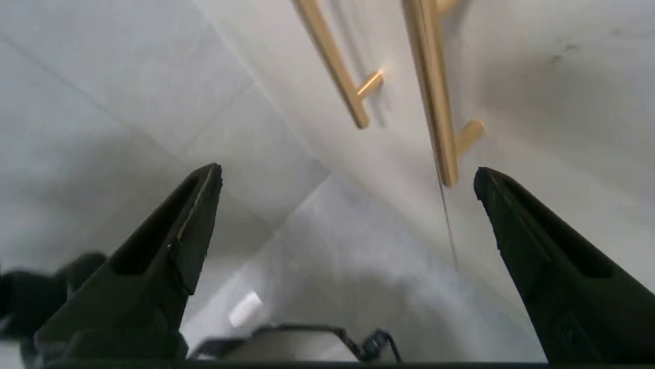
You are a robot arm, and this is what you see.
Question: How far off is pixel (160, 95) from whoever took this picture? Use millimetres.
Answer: It's roughly 530 millimetres from the lens.

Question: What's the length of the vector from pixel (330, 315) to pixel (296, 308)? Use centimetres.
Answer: Straight line: 9.2 centimetres.

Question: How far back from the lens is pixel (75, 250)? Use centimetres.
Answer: Close to 60.8 centimetres.

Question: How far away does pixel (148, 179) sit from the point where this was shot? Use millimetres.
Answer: Approximately 611 millimetres.

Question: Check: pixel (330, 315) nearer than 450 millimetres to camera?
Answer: no

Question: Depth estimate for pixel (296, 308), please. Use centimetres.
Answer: Its depth is about 81.9 centimetres.

